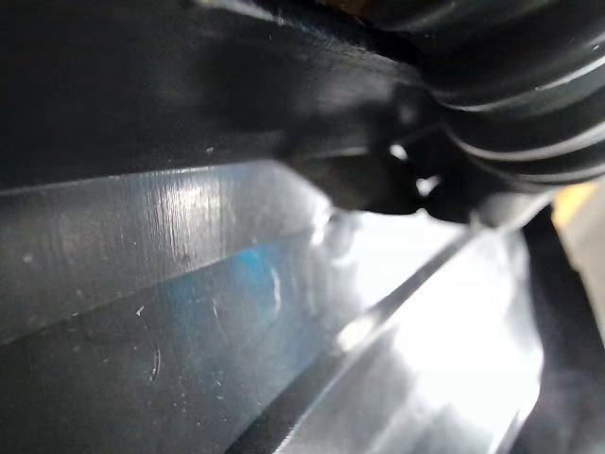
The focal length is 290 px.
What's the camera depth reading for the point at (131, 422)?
about 9.0 cm
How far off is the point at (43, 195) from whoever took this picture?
about 7.9 cm
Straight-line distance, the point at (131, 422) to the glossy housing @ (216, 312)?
about 4.0 cm
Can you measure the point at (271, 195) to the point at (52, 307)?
about 7.7 cm
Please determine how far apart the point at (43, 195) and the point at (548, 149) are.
about 13.5 cm
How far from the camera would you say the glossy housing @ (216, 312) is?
about 10.3 cm
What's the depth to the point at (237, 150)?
about 9.8 cm
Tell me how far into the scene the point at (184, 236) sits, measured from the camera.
about 9.5 cm
